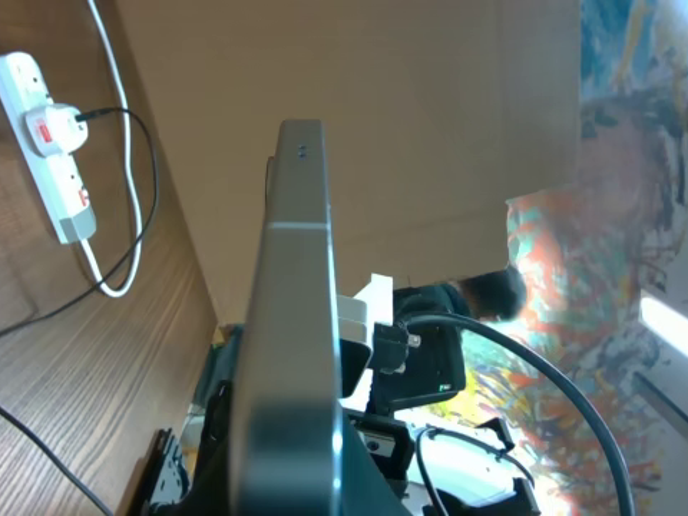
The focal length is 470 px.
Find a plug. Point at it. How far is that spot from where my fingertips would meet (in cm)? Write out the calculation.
Where the fingertips would meet: at (292, 423), depth ≈ 9.5 cm
Plug: at (59, 134), depth ≈ 46.6 cm
Ahead = object depth - fingertip depth = 46.6 - 9.5 = 37.1 cm
Right of the fingertips ≈ -23.9 cm
Down from the fingertips ≈ -16.0 cm
Total distance = √(ahead² + right² + down²) = √(37.1² + (-23.9)² + (-16.0)²) = 46.9 cm
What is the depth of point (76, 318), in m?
0.528
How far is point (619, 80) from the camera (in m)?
2.222
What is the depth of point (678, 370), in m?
2.729
